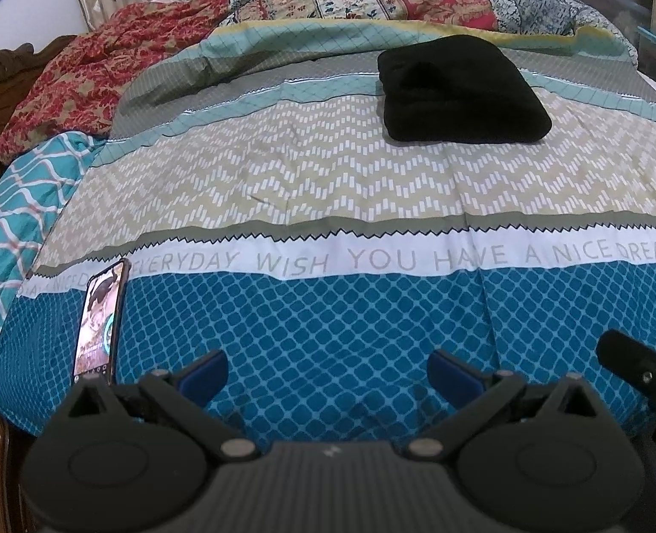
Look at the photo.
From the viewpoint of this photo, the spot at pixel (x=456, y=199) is 27.6 centimeters away.
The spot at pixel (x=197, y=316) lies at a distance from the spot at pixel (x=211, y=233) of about 9.4 centimeters.
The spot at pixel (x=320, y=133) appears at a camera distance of 38.0 centimeters.
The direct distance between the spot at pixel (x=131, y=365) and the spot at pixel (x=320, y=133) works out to 33.5 centimeters.
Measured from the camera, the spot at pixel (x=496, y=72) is 29.4 centimeters away.
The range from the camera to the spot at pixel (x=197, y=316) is 24.6 centimeters.
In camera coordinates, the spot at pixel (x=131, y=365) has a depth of 21.7 centimeters.
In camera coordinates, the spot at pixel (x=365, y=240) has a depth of 26.3 centimeters.
